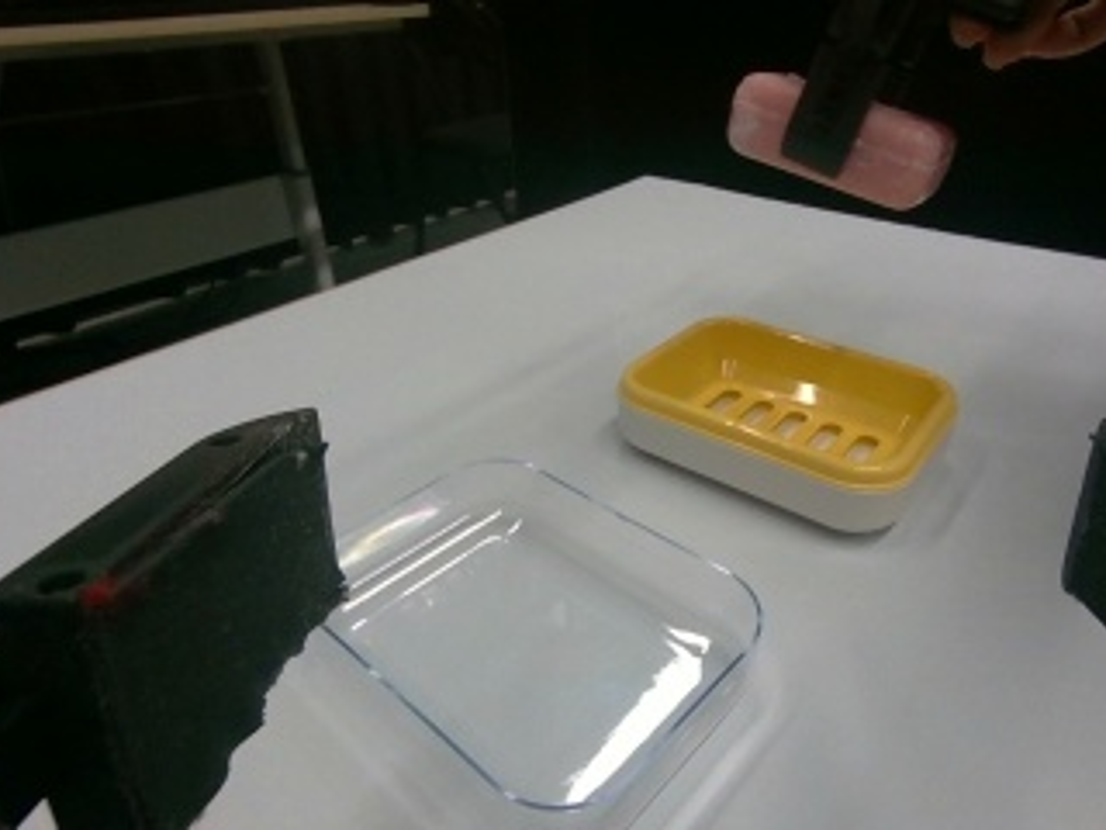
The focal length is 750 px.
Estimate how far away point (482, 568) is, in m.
0.28
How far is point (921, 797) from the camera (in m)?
0.20
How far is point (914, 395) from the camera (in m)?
0.33
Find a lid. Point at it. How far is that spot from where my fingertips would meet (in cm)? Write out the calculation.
Where the fingertips would meet: pixel (693, 465), depth ~ 11.4 cm
Lid: pixel (544, 631), depth ~ 25.2 cm
Forward = object depth - fingertip depth = 25.2 - 11.4 = 13.8 cm
Right of the fingertips ~ -3.8 cm
Down from the fingertips ~ 6.5 cm
Total distance = sqrt(forward**2 + right**2 + down**2) = sqrt(13.8**2 + (-3.8)**2 + 6.5**2) = 15.7 cm
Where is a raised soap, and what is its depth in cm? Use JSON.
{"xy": [883, 146], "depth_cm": 26.2}
